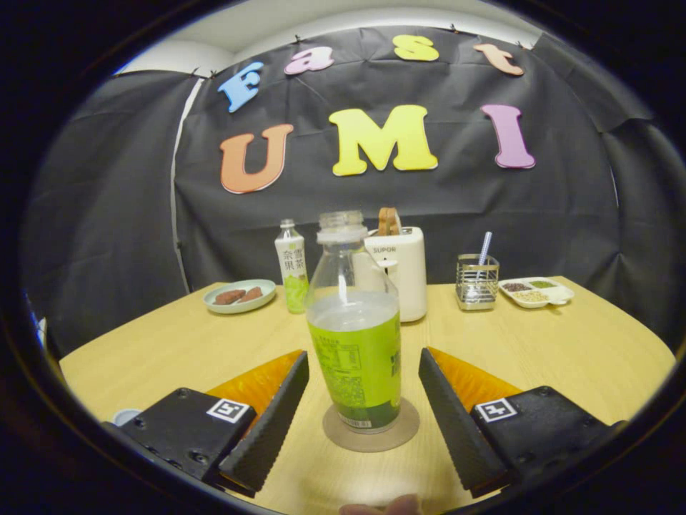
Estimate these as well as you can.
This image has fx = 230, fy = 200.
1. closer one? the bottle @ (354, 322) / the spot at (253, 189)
The bottle @ (354, 322)
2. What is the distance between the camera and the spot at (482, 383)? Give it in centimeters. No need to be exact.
8 cm
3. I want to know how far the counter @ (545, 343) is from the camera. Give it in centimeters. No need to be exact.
22 cm
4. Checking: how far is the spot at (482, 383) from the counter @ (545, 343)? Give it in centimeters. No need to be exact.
28 cm
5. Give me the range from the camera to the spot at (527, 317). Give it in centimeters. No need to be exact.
31 cm
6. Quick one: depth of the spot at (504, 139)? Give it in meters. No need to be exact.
0.50 m
